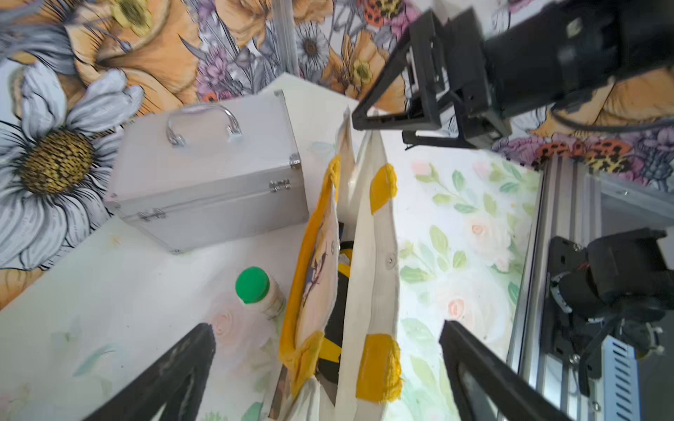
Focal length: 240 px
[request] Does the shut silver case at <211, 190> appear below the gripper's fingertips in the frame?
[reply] no
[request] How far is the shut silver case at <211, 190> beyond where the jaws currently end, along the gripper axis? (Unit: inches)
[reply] 9.2
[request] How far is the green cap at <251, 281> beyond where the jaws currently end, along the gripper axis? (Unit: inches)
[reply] 6.3
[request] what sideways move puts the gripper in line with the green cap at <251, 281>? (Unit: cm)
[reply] left: 9.7
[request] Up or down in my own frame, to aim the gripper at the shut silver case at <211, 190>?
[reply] down
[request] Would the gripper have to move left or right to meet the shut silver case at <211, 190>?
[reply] left
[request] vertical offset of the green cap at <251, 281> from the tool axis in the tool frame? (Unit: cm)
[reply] down: 12.6
